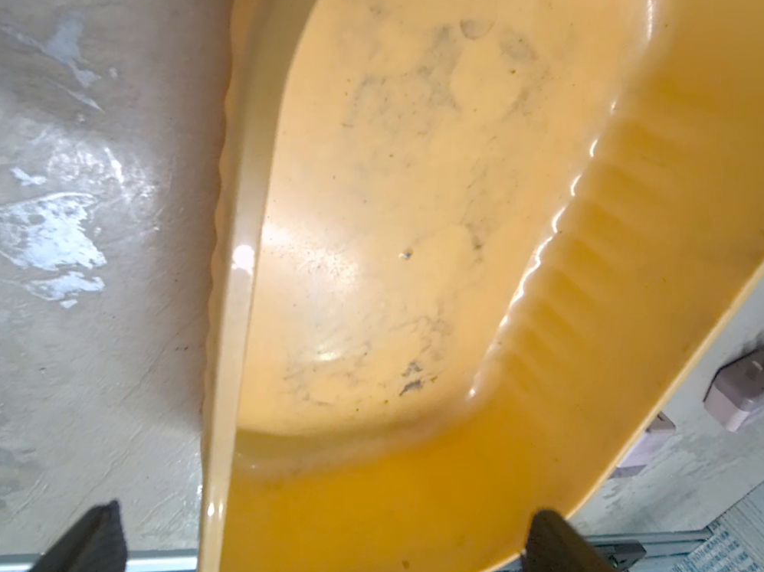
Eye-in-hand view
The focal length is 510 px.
Could you tell me the side and height adjustment to line the gripper up with the yellow tub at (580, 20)? No need to be exact. Answer: right 7cm and up 8cm
how much further does the gripper need to advance to be level with the yellow tub
No need to be exact. Answer: 11cm
